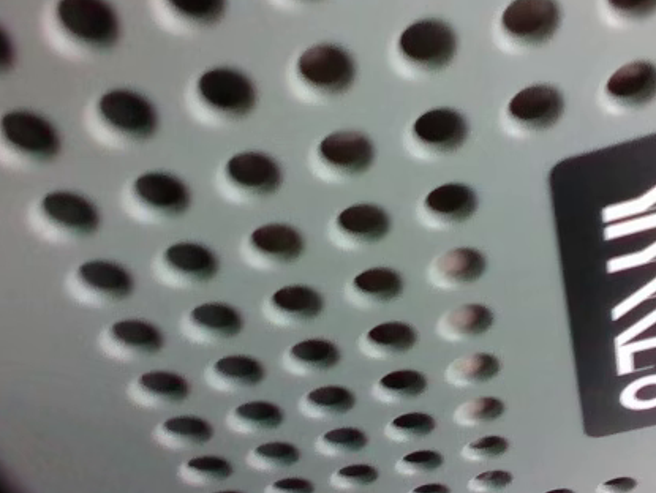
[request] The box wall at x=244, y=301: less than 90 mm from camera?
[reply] No
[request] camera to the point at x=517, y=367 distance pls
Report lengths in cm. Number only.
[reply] 13.0
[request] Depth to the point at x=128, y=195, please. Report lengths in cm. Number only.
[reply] 10.2
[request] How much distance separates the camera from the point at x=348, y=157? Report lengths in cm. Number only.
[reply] 10.4
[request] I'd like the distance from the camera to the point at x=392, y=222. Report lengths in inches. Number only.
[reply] 4.3
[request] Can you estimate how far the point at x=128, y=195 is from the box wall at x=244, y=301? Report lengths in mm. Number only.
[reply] 20
